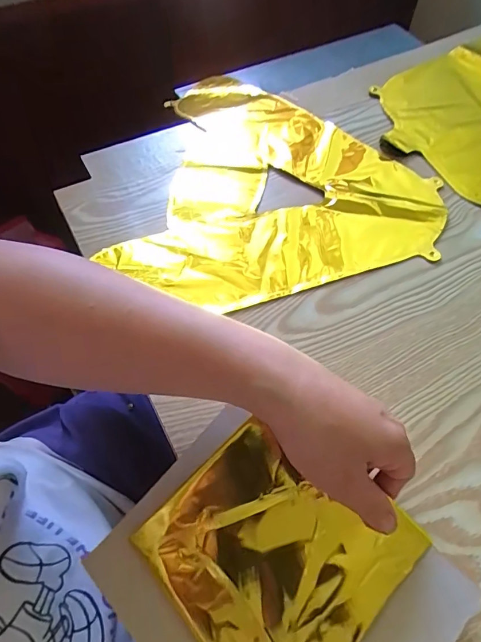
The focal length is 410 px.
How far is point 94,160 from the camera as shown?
1.555 ft

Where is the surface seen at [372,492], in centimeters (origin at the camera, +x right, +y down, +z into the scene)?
(7.8, 10.1, 24.2)

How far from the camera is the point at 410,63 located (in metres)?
0.588

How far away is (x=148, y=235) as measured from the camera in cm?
40.5

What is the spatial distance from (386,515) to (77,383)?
0.210 m

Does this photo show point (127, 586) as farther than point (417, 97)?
No

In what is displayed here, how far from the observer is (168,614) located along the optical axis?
256mm

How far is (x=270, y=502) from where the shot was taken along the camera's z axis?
26.9cm

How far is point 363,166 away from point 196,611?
456mm

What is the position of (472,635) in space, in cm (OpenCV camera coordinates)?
(14.2, 19.3, 25.1)

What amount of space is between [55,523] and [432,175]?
51.3 cm

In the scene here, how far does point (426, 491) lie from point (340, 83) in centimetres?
52.1

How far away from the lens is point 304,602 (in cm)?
24.9

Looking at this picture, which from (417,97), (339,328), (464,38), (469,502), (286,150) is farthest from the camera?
(464,38)

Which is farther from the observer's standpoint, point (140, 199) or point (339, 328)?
point (140, 199)

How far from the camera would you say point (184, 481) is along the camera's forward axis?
28.2 cm

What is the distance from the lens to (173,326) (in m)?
0.235

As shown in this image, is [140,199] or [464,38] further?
[464,38]

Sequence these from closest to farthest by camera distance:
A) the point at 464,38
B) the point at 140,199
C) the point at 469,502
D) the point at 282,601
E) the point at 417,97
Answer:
1. the point at 282,601
2. the point at 469,502
3. the point at 140,199
4. the point at 417,97
5. the point at 464,38

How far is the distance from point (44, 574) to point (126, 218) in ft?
1.011

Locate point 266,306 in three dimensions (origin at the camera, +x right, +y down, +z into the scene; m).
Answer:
(0.024, -0.013, 0.375)

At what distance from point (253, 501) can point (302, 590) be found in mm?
57

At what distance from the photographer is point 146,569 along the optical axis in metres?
0.266
